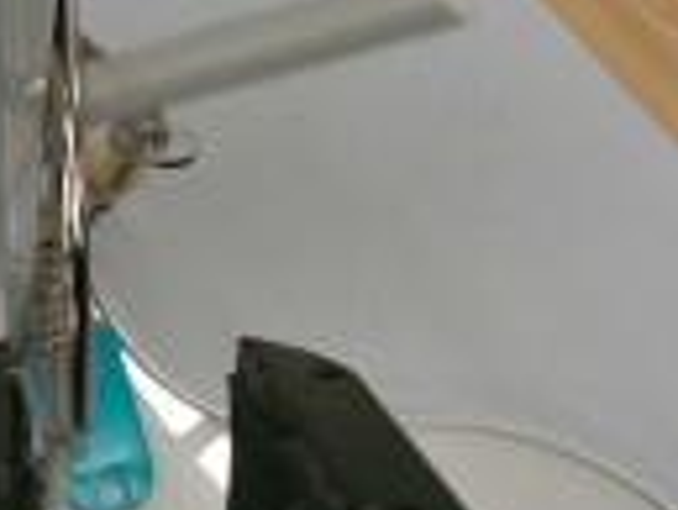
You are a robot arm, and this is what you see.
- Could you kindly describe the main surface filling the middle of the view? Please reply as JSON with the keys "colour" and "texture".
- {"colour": "grey", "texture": "smooth"}
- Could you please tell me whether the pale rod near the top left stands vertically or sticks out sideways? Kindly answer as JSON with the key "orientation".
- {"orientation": "sticks out sideways"}
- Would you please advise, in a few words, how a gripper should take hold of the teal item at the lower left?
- Gently, avoiding the metal parts beside it.
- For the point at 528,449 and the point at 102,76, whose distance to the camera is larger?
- The point at 528,449
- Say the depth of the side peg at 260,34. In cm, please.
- Approximately 12.9 cm
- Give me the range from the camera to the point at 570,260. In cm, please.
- Approximately 30.9 cm
